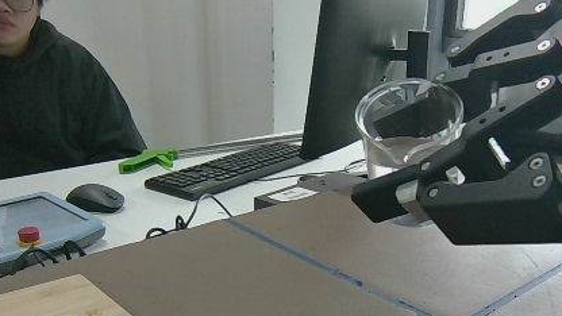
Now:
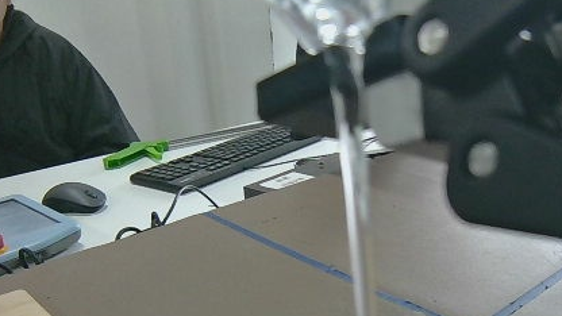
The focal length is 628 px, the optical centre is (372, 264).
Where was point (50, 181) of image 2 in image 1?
[72, 181]
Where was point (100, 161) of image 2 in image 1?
[116, 165]
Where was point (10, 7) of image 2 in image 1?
[38, 17]
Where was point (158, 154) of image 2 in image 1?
[169, 162]
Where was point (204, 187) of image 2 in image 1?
[216, 195]
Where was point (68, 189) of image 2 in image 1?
[89, 190]
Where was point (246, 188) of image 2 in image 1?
[256, 199]
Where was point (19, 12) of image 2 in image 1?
[45, 22]
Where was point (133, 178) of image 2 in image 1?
[147, 183]
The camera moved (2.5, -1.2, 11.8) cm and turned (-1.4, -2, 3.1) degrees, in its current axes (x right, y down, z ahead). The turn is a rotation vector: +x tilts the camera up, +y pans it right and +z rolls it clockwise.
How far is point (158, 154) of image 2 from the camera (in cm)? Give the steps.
Same point in image 1: (169, 162)
Lens distortion: small
Without the rotation = (169, 162) rotated by (1.4, 2, -3.1) degrees = (187, 158)
Disparity in x = 187 - 158 = 29 px
Pixels from centre = 187 - 372 = -185 px
Depth = (focal length × move right - pixels from centre × move ahead) / disparity = (628 × 2.5 - (-185) × 11.8) / 29 = (1570 - (-2183)) / 29 = 3753 / 29 = 129.4 cm
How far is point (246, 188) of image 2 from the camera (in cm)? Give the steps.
Same point in image 1: (256, 199)
Lens distortion: small
Without the rotation = (256, 199) rotated by (1.4, 2, -3.1) degrees = (275, 190)
Disparity in x = 275 - 246 = 29 px
Pixels from centre = 275 - 372 = -97 px
Depth = (focal length × move right - pixels from centre × move ahead) / disparity = (628 × 2.5 - (-97) × 11.8) / 29 = (1570 - (-1144.6)) / 29 = 2714.6 / 29 = 93.6 cm
